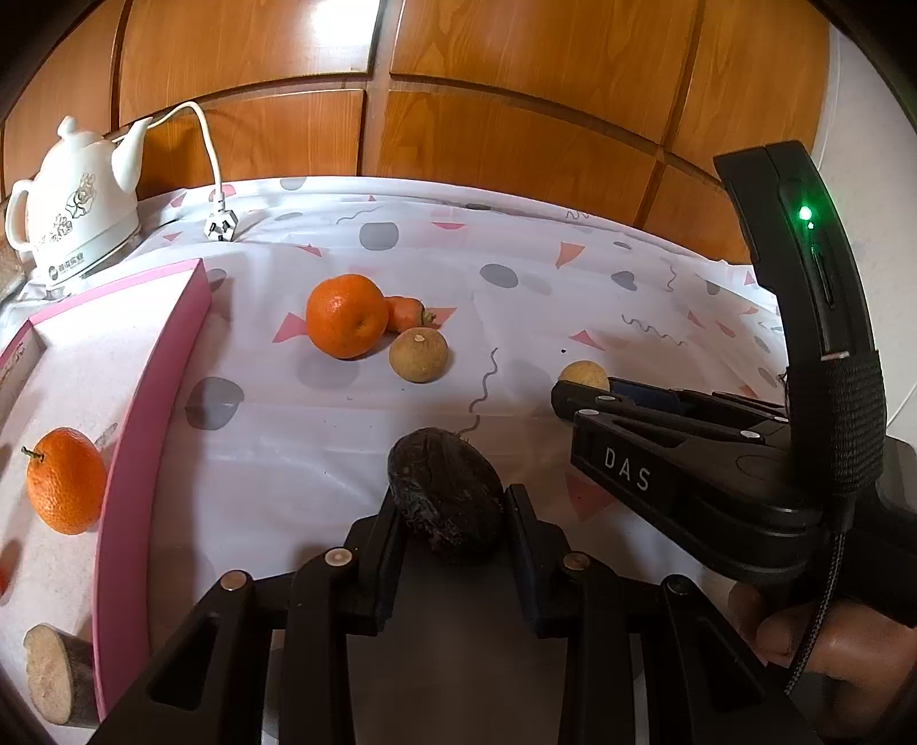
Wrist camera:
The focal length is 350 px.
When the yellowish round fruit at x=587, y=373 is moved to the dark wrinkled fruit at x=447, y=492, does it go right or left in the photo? Left.
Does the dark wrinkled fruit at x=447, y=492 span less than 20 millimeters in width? No.
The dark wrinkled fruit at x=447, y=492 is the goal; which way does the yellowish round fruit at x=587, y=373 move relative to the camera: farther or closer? Closer.
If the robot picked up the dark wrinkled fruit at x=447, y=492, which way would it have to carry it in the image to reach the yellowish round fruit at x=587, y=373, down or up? Up.
